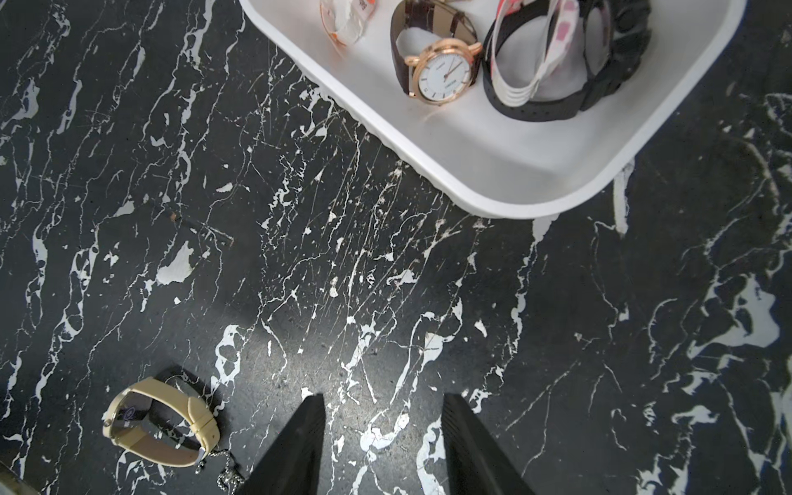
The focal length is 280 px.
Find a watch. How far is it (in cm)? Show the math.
Location: (130, 406)
Endpoints: (112, 401), (213, 447)
Apparent size = sqrt((213 - 112)^2 + (447 - 401)^2) = 111 px
Real size ≈ 8.4 cm
Depth = focal length * real size / apparent size = 280 * 8.4 / 111 = 21.2 cm
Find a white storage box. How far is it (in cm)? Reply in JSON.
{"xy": [501, 163], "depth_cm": 19.3}
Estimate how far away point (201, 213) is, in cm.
23.2
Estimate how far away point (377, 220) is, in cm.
20.7
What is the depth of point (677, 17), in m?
0.15
